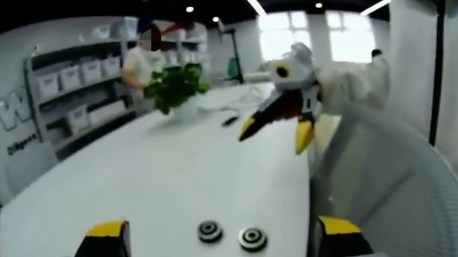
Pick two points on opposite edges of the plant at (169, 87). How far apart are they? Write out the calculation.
Actual size ≈ 29.2 cm
Opposite edges: (151, 98), (200, 70)
Apparent size = √((200 − 151)² + (98 − 70)²) = 56 px
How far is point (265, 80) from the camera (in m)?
3.352
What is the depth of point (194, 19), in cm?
420.3
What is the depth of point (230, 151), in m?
0.555
